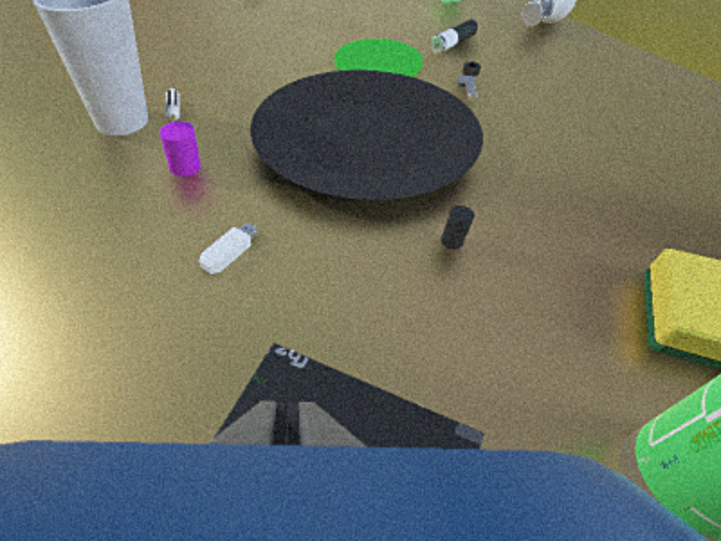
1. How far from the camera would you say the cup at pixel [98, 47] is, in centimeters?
~35.4 centimeters
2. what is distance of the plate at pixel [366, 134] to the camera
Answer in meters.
~0.443 meters
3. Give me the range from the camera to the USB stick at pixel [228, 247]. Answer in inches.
~12.6 inches
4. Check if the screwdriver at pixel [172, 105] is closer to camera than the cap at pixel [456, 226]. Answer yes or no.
no
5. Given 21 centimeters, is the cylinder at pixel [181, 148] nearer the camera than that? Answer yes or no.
no
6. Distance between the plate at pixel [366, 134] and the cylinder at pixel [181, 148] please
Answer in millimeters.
~171 millimeters
